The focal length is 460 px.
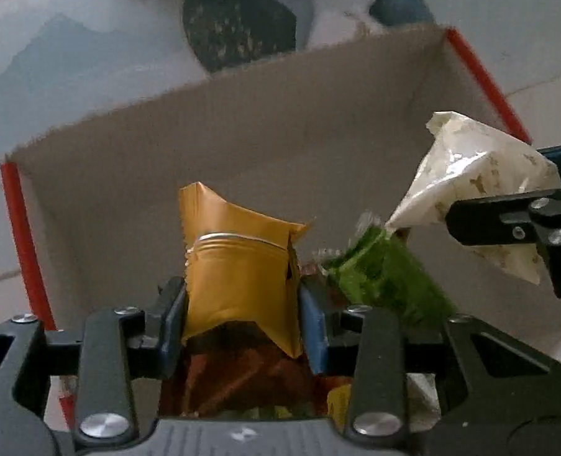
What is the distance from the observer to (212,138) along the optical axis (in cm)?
27.0

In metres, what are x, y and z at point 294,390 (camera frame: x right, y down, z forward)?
(0.009, 0.086, 0.237)

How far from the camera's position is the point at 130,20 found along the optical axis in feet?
1.207

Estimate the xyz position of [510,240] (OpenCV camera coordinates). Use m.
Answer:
(0.080, 0.006, 0.148)

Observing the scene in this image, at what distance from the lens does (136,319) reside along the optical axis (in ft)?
0.349

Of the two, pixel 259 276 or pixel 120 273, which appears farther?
pixel 120 273

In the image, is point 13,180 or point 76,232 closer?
point 13,180

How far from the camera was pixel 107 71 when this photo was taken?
347 millimetres

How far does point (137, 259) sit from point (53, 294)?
10.1cm

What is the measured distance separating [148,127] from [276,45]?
0.184 m

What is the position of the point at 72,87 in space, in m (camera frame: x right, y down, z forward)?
(-0.168, -0.112, 0.338)

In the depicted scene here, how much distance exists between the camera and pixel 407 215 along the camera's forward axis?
181mm

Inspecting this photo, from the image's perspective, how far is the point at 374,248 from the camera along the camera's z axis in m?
0.251

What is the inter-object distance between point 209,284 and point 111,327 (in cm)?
4.4

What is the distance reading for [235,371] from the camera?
8.90 inches

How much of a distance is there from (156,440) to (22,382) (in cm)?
3.1

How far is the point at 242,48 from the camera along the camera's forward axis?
369 millimetres

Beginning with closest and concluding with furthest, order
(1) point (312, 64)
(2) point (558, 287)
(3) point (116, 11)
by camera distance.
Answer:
(2) point (558, 287)
(1) point (312, 64)
(3) point (116, 11)

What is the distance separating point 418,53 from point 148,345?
255 mm

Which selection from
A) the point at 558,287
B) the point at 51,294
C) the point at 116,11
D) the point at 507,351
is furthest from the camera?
the point at 116,11

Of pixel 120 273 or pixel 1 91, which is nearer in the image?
pixel 120 273

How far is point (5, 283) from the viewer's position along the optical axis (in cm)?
28.0

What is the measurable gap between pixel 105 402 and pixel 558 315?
29.2cm
